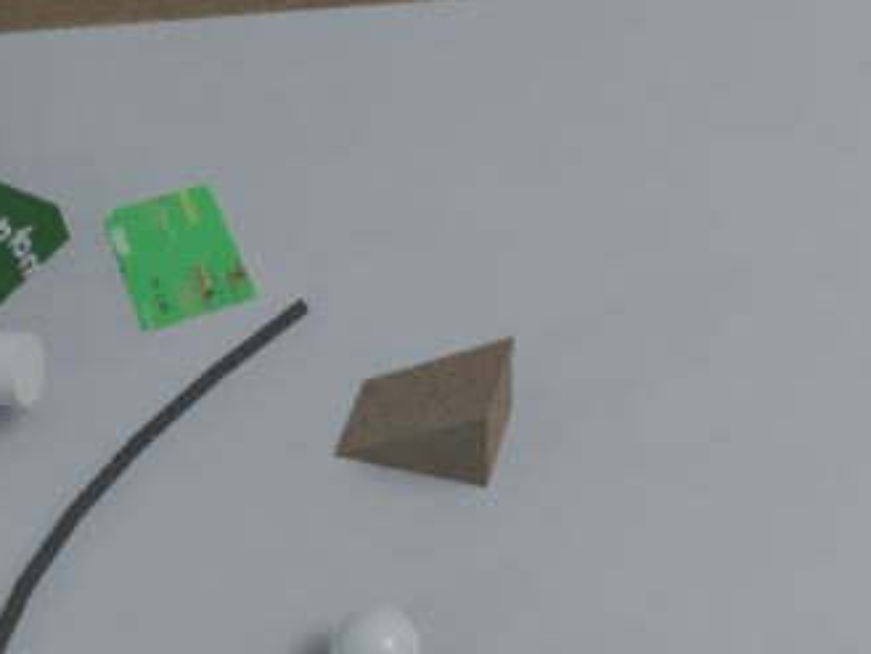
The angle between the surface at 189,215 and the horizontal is 0°.
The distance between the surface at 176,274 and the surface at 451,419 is 17.7 cm.
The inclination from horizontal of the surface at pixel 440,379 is 35°.
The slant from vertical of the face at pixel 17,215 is 90°.
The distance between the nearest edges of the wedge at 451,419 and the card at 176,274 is 7.2 cm.
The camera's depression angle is 47°.
